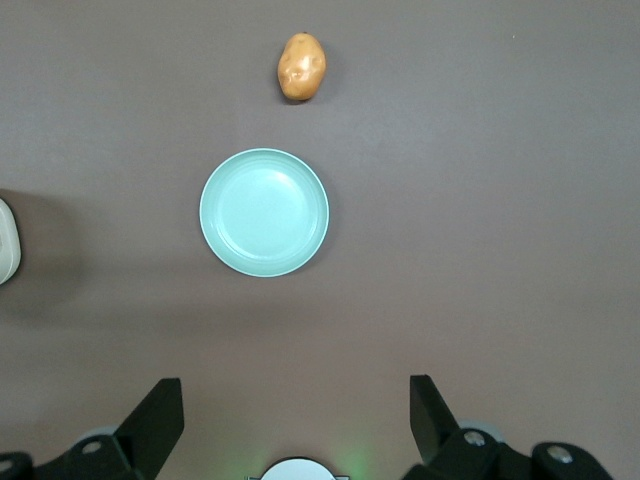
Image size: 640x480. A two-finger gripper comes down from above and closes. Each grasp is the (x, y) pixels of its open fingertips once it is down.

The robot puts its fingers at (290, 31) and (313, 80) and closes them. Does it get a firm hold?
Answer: No

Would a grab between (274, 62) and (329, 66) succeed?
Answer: Yes

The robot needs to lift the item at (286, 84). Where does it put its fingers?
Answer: [[271, 69], [331, 69]]

